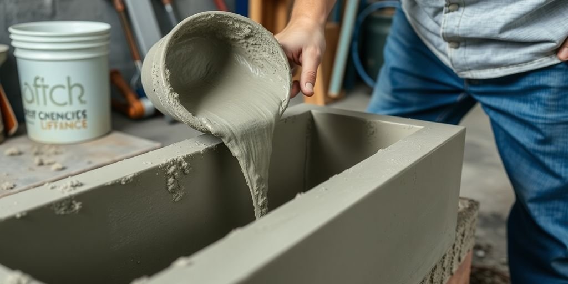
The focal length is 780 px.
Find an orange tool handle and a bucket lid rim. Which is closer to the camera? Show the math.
Orange tool handle: at (128, 96), depth ≈ 195.3 cm
Bucket lid rim: at (91, 30), depth ≈ 165.1 cm
Depths: 165.1 < 195.3
Closer to the camera: bucket lid rim
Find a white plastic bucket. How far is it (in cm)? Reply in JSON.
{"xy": [64, 79], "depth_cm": 163.7}
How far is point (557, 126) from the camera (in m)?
1.135
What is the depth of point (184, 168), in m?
1.019
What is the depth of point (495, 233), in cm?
160.3
